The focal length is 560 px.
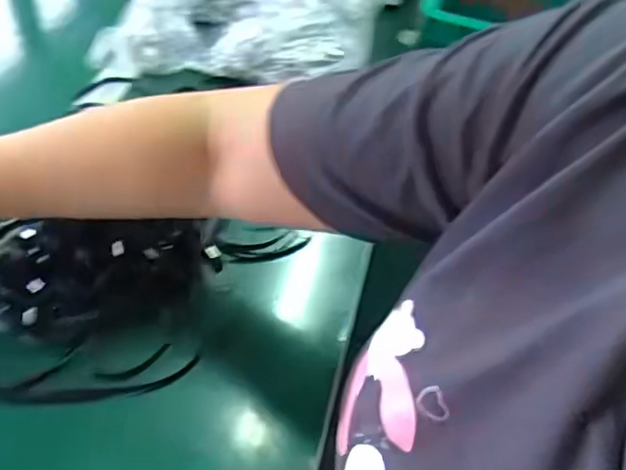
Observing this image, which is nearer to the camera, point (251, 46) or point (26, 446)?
point (26, 446)

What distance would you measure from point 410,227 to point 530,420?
12.2cm

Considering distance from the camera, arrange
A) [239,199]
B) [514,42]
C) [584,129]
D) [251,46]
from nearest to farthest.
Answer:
[584,129] < [514,42] < [239,199] < [251,46]

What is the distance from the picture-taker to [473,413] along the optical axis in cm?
23.6

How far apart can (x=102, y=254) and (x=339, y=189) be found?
22.2cm

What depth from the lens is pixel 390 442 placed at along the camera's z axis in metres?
0.261

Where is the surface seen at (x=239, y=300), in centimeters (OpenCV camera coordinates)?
(-6.3, 5.2, 46.1)

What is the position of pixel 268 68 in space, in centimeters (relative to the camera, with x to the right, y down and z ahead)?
(-5.1, -18.4, 60.9)

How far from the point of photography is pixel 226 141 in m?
0.347

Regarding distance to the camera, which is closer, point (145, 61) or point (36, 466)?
point (36, 466)

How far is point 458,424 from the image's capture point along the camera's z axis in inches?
9.44

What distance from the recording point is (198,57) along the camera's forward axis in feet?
2.024

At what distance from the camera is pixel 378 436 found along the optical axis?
0.870ft

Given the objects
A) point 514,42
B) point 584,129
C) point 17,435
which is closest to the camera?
point 584,129

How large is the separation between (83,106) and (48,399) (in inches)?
12.09

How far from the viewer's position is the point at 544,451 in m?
0.215

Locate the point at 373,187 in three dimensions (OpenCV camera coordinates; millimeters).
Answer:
(30, -26, 301)

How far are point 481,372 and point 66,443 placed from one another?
1.098 ft

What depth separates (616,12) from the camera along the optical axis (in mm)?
237

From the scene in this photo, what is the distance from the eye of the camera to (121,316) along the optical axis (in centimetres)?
42.9

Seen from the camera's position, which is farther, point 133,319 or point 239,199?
point 133,319

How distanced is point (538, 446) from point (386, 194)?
0.131m

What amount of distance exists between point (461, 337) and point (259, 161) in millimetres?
157
